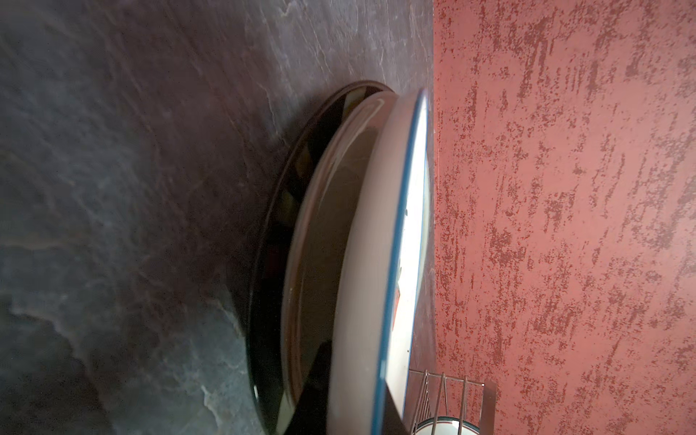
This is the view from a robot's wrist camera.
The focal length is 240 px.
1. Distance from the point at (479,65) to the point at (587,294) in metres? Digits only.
0.369
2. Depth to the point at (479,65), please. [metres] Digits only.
0.337
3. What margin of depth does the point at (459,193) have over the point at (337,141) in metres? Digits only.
0.323
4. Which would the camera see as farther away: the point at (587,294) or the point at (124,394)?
point at (587,294)
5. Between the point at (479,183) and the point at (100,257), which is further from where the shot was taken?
point at (479,183)
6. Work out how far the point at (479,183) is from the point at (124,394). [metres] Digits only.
0.445
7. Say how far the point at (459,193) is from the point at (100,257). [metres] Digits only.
0.447
